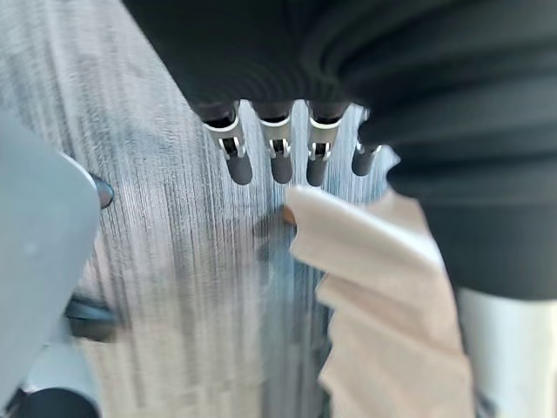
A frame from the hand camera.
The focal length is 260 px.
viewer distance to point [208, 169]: 58 cm.
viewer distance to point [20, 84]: 44 cm.
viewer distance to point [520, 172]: 5 cm.
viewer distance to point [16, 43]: 42 cm.
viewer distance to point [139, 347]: 64 cm.
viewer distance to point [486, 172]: 6 cm.
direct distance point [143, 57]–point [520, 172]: 60 cm.
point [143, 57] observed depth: 48 cm.
